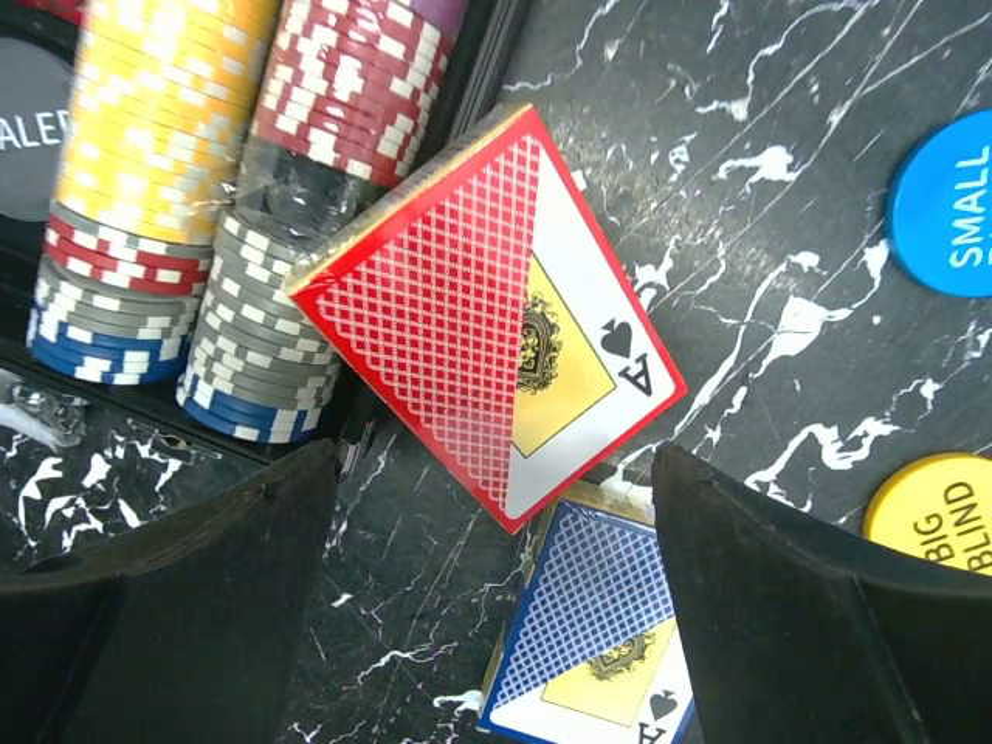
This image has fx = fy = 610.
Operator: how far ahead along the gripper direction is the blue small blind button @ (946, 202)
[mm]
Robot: 63 mm
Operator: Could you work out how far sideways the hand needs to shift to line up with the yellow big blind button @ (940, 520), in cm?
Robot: Right by 14.1 cm
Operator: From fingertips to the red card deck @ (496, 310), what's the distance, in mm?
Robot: 36 mm
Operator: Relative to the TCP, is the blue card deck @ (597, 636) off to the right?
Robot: Yes
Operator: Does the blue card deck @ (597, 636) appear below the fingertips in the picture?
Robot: Yes
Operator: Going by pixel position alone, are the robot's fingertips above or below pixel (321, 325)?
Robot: Below
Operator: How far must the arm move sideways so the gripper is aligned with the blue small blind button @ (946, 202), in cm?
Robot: Right by 12.6 cm
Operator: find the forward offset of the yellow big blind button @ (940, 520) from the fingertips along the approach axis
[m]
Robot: 0.007 m
